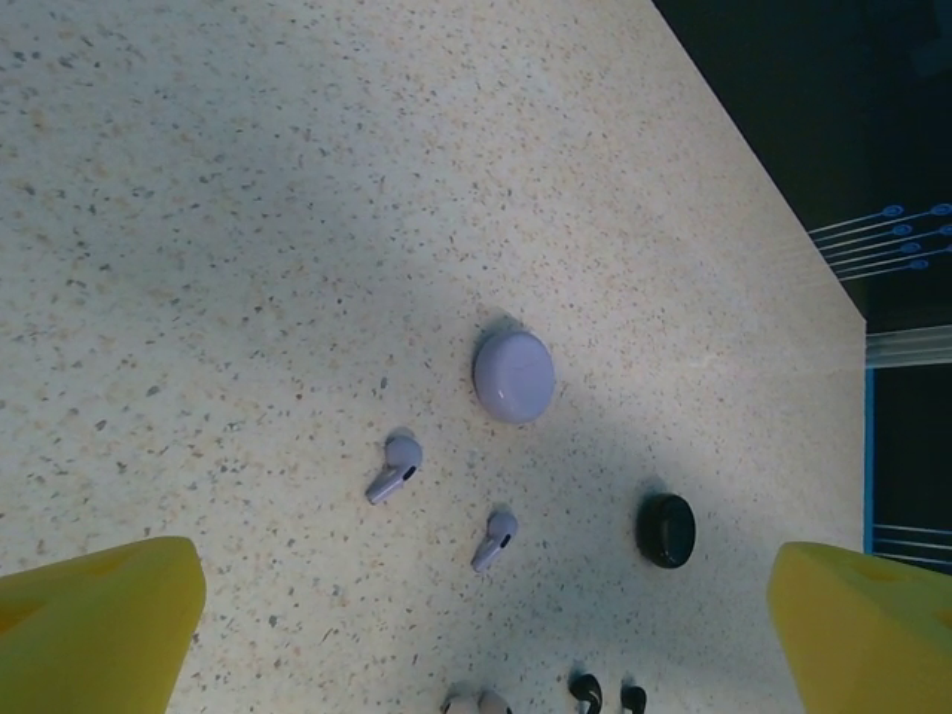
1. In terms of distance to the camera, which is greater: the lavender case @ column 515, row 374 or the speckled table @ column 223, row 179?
the lavender case
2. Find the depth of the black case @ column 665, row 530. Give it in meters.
approx. 0.374 meters
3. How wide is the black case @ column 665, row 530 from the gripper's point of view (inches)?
approx. 1.7 inches
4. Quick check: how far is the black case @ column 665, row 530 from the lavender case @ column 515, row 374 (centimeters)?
approx. 16.6 centimeters
